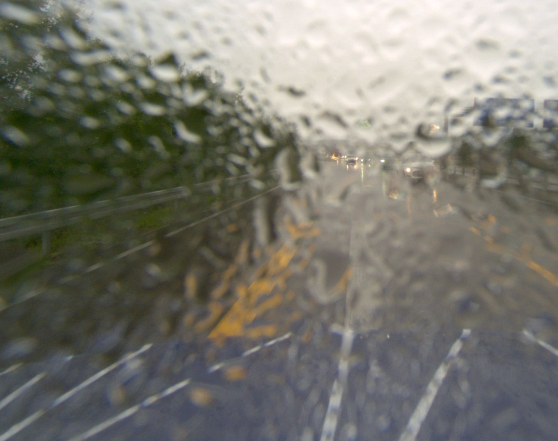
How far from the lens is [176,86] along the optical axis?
15.8 m

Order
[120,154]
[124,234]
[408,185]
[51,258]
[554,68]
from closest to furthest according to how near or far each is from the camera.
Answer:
[51,258] → [124,234] → [120,154] → [408,185] → [554,68]

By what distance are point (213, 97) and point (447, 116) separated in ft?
121

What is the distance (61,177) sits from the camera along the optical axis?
37.3 ft

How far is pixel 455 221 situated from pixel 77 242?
7.58 metres

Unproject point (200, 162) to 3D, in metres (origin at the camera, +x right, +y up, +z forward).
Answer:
(-4.13, 3.28, 20.02)

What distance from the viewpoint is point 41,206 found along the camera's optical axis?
10703 millimetres

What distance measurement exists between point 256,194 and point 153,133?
5.28m

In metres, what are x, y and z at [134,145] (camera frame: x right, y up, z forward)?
(-5.76, 3.22, 15.48)

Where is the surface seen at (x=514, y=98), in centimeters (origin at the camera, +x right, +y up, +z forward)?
(3453, 1737, 4186)

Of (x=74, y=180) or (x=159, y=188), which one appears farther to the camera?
(x=159, y=188)

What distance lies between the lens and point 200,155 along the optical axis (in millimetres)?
19419

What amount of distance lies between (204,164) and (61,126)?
892 cm

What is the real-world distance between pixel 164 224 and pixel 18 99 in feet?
19.7

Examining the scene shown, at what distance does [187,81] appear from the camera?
59.0 feet

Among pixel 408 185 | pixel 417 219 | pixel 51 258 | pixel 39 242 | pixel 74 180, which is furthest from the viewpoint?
pixel 408 185

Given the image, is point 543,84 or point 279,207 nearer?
point 279,207

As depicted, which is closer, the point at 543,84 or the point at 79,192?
the point at 79,192

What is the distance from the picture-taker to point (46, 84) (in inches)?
503

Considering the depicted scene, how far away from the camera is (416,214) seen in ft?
28.1

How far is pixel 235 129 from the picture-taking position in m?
25.3

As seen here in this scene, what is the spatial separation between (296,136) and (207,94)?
37.1 meters

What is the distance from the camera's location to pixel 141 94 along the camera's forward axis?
14949 millimetres
